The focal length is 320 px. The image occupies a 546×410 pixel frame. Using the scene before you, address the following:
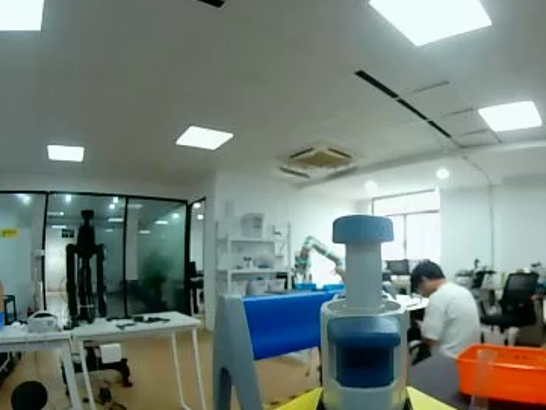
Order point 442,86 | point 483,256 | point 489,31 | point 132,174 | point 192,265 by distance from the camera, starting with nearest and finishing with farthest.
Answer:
point 489,31 → point 442,86 → point 483,256 → point 132,174 → point 192,265

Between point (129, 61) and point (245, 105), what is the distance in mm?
1319

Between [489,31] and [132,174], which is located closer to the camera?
[489,31]

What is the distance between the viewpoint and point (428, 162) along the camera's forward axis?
4.16 metres

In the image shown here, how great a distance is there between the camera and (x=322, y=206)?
6357 millimetres

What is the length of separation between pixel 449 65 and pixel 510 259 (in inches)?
144.83

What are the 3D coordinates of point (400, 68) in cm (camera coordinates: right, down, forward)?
(95.5, -117.8, 236.3)

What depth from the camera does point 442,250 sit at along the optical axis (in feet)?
16.83

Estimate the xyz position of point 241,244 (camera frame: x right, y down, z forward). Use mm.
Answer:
(-521, 619, 5195)

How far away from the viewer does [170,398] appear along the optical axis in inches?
86.55

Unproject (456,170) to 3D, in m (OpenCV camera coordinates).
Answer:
(2.711, -0.631, 4.313)

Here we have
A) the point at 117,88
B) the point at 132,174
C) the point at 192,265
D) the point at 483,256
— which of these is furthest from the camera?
the point at 192,265

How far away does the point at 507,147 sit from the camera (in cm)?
318.3

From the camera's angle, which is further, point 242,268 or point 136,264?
point 136,264

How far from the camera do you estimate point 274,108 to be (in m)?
3.29

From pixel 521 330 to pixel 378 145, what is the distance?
303.9 centimetres

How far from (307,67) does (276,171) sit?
305.3 cm

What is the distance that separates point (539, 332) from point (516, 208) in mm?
2338

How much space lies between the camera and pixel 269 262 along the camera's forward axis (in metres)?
5.39

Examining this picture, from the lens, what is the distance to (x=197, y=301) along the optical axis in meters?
6.09

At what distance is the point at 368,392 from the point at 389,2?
82.55 inches

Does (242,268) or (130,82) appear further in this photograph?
(242,268)

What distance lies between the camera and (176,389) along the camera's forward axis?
2395 mm
